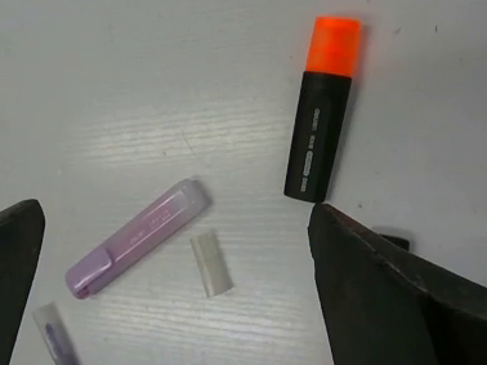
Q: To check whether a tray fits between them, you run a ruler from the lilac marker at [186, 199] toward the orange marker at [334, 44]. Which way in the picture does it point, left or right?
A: right
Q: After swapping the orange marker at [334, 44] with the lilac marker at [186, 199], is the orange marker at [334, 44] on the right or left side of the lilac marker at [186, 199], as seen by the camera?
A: left
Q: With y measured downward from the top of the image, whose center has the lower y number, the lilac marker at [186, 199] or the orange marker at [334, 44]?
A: the orange marker
